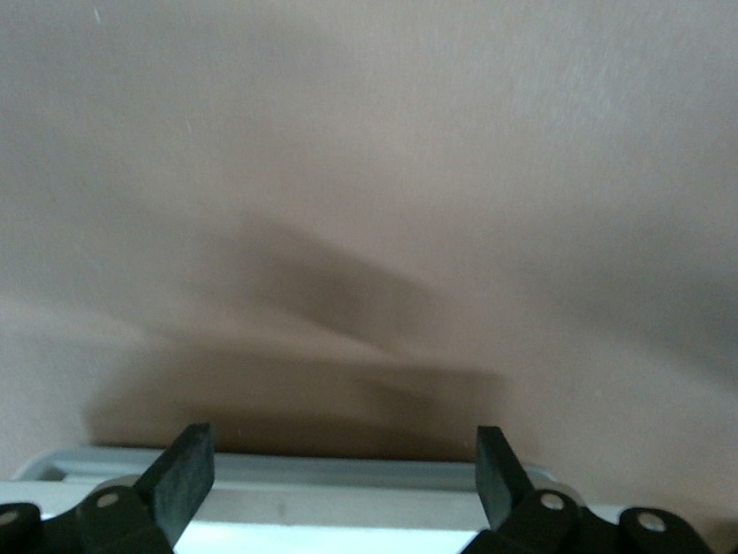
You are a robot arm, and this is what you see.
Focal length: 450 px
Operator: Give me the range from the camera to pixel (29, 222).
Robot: 197 millimetres.
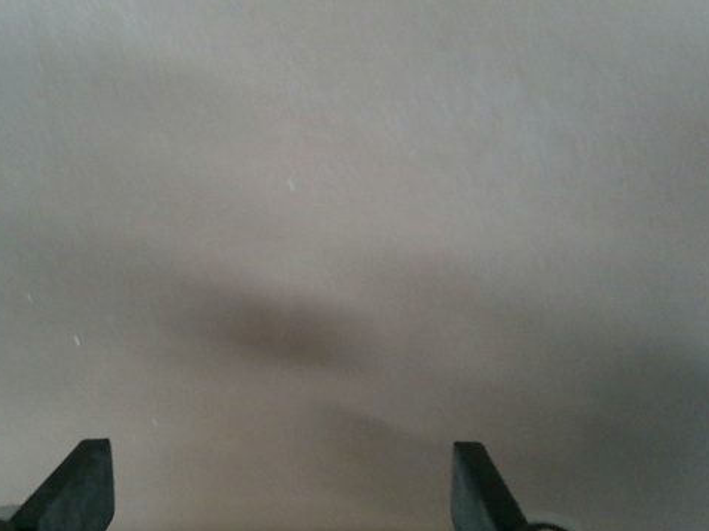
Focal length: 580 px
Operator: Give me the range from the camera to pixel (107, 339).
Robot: 231 millimetres.
